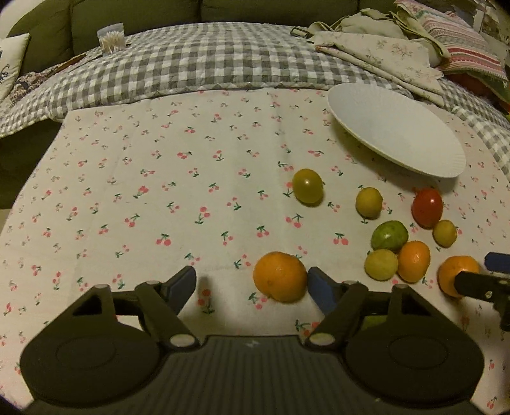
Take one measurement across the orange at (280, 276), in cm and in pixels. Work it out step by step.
Physical span ≈ 3.3 cm
Endpoints: (273, 300), (287, 253)
Span in the image = sqrt((287 - 273)^2 + (300 - 253)^2) = 49 px
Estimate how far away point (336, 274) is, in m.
0.174
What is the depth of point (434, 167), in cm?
22.6
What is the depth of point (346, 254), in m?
0.184
